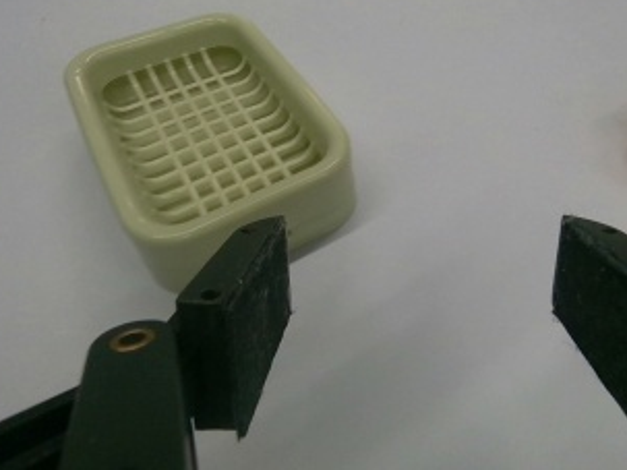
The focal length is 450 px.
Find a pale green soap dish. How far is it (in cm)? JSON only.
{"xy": [218, 137], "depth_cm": 18.7}
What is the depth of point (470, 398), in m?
0.146
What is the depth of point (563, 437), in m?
0.140
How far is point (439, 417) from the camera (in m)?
0.143
